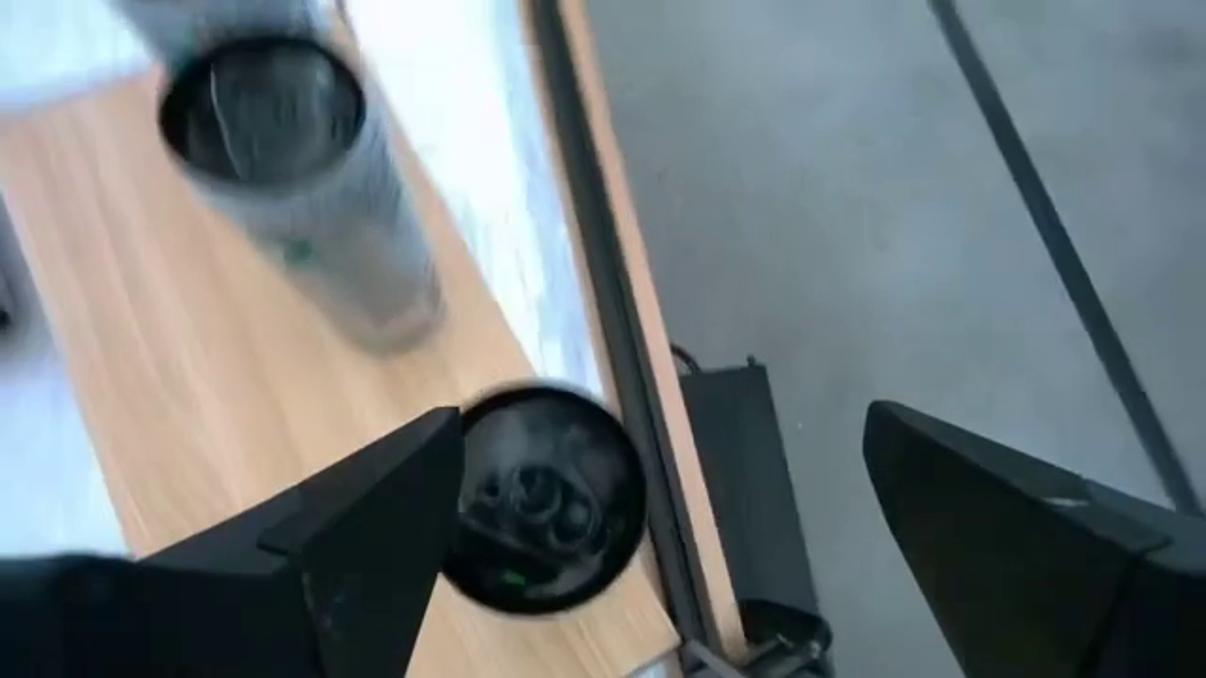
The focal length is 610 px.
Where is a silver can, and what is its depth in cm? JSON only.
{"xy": [274, 125], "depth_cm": 16.5}
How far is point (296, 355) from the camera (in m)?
0.300
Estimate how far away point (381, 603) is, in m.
0.078
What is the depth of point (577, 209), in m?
0.383
